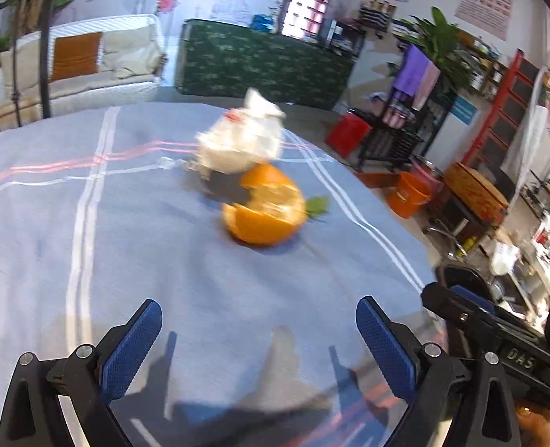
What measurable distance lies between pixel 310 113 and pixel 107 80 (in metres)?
1.938

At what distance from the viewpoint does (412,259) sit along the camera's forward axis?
0.260 meters

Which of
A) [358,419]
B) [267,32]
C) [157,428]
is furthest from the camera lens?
[267,32]

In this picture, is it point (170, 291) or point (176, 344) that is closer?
point (176, 344)

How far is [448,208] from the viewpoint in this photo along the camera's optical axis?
5.666ft

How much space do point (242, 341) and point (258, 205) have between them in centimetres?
15.0

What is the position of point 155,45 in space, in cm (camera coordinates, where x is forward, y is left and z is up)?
(104.1, 68.5, 107.7)

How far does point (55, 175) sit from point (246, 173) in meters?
0.244

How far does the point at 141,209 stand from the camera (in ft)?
0.706

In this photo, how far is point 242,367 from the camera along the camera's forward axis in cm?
13.1

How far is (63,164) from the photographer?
0.223 meters

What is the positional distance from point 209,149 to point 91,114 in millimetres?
318

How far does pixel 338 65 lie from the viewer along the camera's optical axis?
232.1 centimetres

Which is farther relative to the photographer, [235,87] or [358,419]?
[235,87]

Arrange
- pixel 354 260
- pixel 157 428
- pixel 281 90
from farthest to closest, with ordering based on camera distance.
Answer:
pixel 281 90 > pixel 354 260 > pixel 157 428

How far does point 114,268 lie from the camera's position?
16.1 cm

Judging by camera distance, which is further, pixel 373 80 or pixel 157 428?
pixel 373 80

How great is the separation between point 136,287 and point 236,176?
0.175 metres

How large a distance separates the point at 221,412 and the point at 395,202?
6.032 ft

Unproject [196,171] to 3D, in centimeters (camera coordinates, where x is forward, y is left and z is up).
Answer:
(28.0, 9.4, 6.4)

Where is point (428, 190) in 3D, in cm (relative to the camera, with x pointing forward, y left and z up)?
(161.2, -118.8, 26.5)

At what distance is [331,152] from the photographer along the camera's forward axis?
67.78 inches

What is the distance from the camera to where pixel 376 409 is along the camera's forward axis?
125mm
